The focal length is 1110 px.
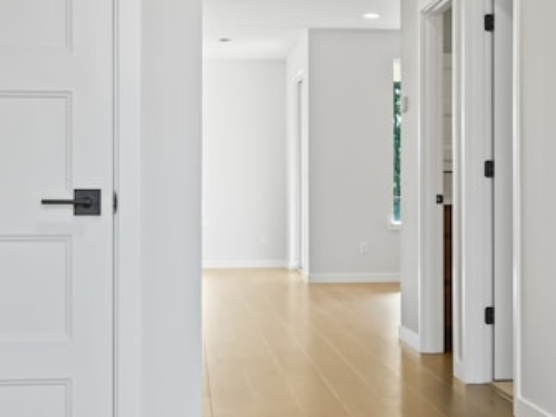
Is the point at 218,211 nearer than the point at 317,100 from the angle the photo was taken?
No

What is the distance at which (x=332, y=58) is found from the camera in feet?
37.6

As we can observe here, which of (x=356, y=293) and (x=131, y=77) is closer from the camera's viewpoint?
(x=131, y=77)

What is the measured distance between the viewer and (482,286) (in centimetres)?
532

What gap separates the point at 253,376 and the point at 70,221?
9.90ft

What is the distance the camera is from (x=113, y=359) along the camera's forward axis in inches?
111

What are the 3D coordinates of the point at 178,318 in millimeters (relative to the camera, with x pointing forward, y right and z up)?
(2827, -251, -277)

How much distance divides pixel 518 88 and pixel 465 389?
1.50 metres

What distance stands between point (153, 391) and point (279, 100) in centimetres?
1108

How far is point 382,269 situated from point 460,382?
6243 mm

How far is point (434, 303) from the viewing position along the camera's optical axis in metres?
6.29

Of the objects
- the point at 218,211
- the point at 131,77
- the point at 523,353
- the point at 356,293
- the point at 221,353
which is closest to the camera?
the point at 131,77

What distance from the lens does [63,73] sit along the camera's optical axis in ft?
9.19

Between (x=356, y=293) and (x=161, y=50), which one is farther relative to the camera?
(x=356, y=293)

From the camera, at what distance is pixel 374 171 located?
455 inches

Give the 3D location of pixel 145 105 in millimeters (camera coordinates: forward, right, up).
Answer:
(2817, -332, 258)

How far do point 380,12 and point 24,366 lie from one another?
8019mm

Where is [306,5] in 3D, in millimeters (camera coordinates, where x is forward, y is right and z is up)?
(9988, 255, 1818)

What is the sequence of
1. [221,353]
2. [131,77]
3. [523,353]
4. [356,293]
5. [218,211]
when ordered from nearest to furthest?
[131,77] < [523,353] < [221,353] < [356,293] < [218,211]

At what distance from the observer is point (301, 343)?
6.89 metres

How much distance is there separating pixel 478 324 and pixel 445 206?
2.01 metres

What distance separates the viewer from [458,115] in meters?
5.43

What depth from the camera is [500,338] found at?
5.36 meters
